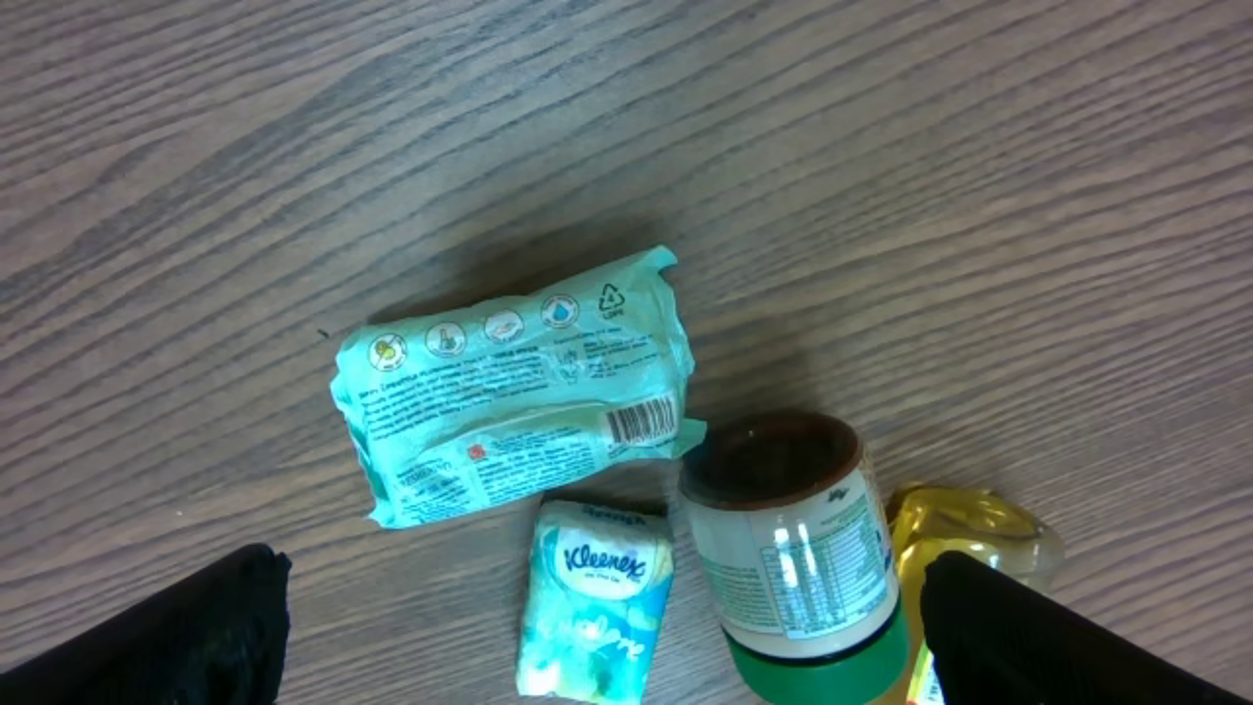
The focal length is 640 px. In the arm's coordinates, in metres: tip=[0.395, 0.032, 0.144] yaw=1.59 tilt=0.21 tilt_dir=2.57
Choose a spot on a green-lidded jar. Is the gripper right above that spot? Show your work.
Green-lidded jar: at (780, 492)
Where the gripper would land: (579, 358)
Offset right in the picture ≈ 0.059 m
Offset up in the picture ≈ -0.035 m
Picture right, in the arm's axes = (cos(yaw), sin(yaw)) = (cos(1.59), sin(1.59)) = (-0.019, 1.000)
Picture up, in the arm's axes = (-sin(yaw), cos(yaw)) = (-1.000, -0.019)
Move = offset right × picture right + offset up × picture up = 0.059 × (-0.019, 1.000) + (-0.035) × (-1.000, -0.019) = (0.034, 0.060) m
Target = tip + move = (0.395, 0.032) + (0.034, 0.060) = (0.429, 0.092) m
Length of the move = √(0.034² + 0.060²) = 0.069 m
Lined up (within 0.02 m)? 0.069 ≥ 0.02, so no
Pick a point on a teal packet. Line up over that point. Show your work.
Teal packet: at (511, 392)
Where the gripper would land: (579, 358)
Offset right in the picture ≈ -0.023 m
Offset up in the picture ≈ -0.012 m
Picture right, in the arm's axes = (cos(yaw), sin(yaw)) = (cos(1.59), sin(1.59)) = (-0.019, 1.000)
Picture up, in the arm's axes = (-sin(yaw), cos(yaw)) = (-1.000, -0.019)
Move = offset right × picture right + offset up × picture up = -0.023 × (-0.019, 1.000) + (-0.012) × (-1.000, -0.019) = (0.012, -0.023) m
Target = tip + move = (0.395, 0.032) + (0.012, -0.023) = (0.407, 0.009) m
Length of the move = √(0.012² + (-0.023)²) = 0.026 m
Lined up to begin with (within 0.02 m)? 0.026 ≥ 0.02, so no
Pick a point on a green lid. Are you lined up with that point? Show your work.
Green lid: at (876, 674)
Where the gripper would land: (579, 358)
Offset right in the picture ≈ 0.095 m
Offset up in the picture ≈ -0.100 m
Picture right, in the arm's axes = (cos(yaw), sin(yaw)) = (cos(1.59), sin(1.59)) = (-0.019, 1.000)
Picture up, in the arm's axes = (-sin(yaw), cos(yaw)) = (-1.000, -0.019)
Move = offset right × picture right + offset up × picture up = 0.095 × (-0.019, 1.000) + (-0.100) × (-1.000, -0.019) = (0.098, 0.097) m
Target = tip + move = (0.395, 0.032) + (0.098, 0.097) = (0.493, 0.129) m
Length of the move = √(0.098² + 0.097²) = 0.138 m
Lined up (within 0.02 m)? 0.138 ≥ 0.02, so no
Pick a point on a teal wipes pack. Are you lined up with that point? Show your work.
Teal wipes pack: at (602, 564)
Where the gripper would land: (579, 358)
Offset right in the picture ≈ 0.007 m
Offset up in the picture ≈ -0.076 m
Picture right, in the arm's axes = (cos(yaw), sin(yaw)) = (cos(1.59), sin(1.59)) = (-0.019, 1.000)
Picture up, in the arm's axes = (-sin(yaw), cos(yaw)) = (-1.000, -0.019)
Move = offset right × picture right + offset up × picture up = 0.007 × (-0.019, 1.000) + (-0.076) × (-1.000, -0.019) = (0.076, 0.008) m
Target = tip + move = (0.395, 0.032) + (0.076, 0.008) = (0.471, 0.040) m
Length of the move = √(0.076² + 0.008²) = 0.076 m
Lined up (within 0.02 m)? 0.076 ≥ 0.02, so no
